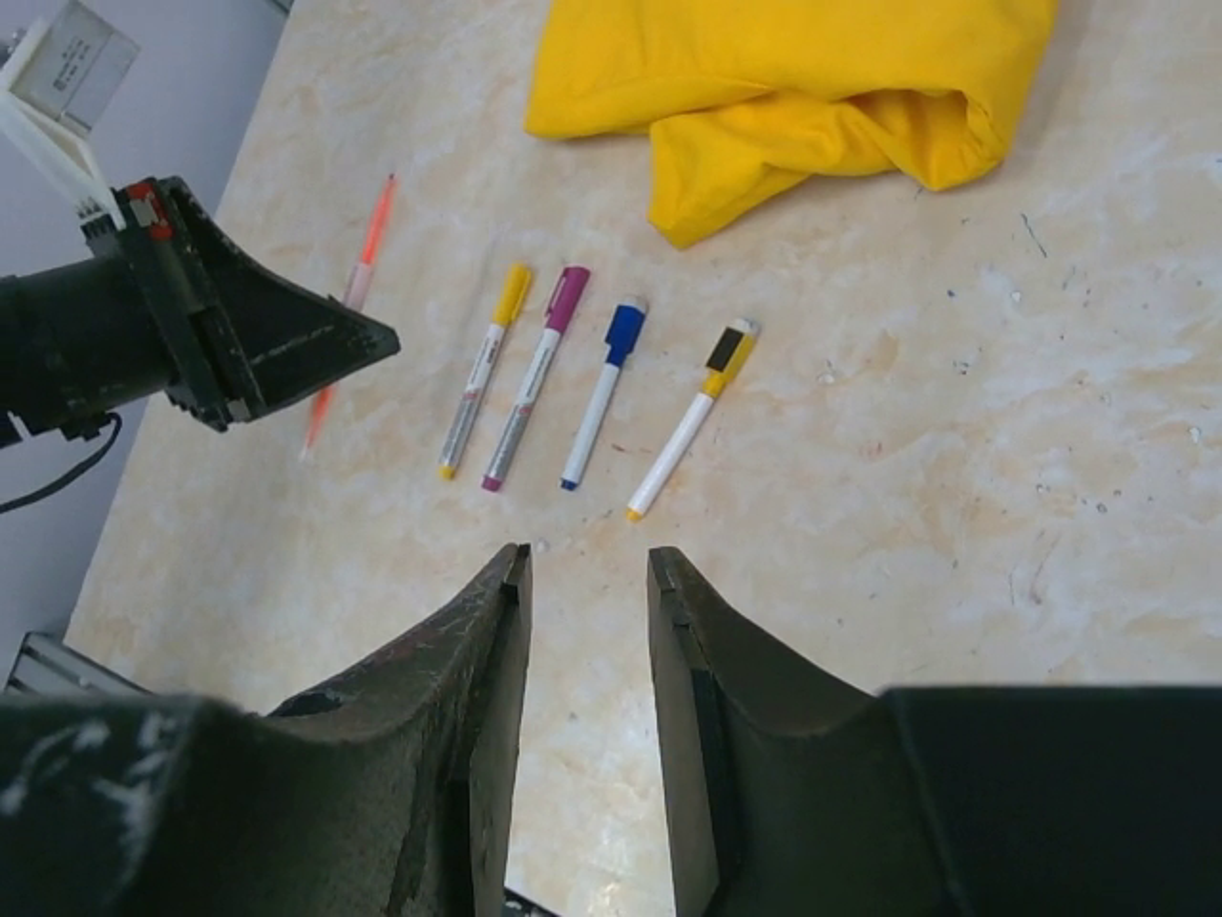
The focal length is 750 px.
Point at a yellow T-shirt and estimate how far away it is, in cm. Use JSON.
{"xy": [757, 96], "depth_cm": 37.3}
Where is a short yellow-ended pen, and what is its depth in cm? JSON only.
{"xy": [732, 352], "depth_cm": 36.1}
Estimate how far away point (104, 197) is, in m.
0.264
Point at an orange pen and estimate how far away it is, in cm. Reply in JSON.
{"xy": [358, 281], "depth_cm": 55.7}
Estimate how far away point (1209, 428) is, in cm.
26.1
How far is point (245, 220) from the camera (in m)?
0.706
